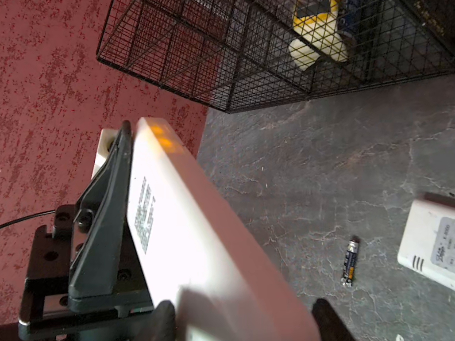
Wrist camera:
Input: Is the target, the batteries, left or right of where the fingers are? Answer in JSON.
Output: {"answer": "right"}
